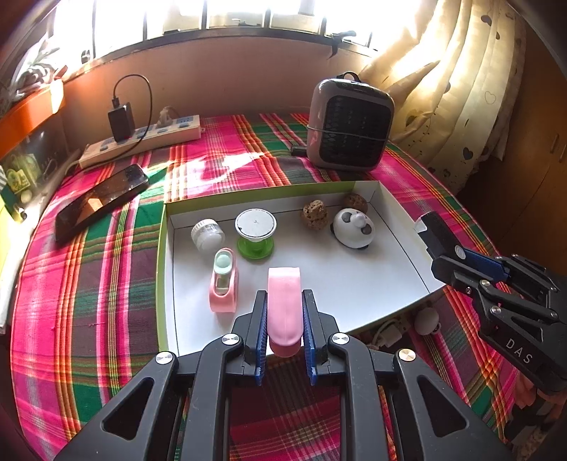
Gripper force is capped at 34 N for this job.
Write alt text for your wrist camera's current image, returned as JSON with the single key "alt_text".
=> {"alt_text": "A black gripper holds a pink object over a shallow tray of small items on a plaid tablecloth by a window."}
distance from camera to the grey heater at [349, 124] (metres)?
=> 0.24
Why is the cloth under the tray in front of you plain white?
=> The cloth isn't plain white; it has a colourful plaid pattern with a lot of pink and red.
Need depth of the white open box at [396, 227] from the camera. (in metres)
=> 0.22
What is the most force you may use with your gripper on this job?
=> 34 N
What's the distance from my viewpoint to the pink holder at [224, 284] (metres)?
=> 0.15
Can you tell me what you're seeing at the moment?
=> My gripper is holding a pink object over a shallow white-bottomed tray of small items on a colourful plaid tablecloth, with another black robot arm at the right and a window behind.
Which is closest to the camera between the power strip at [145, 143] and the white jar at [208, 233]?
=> white jar
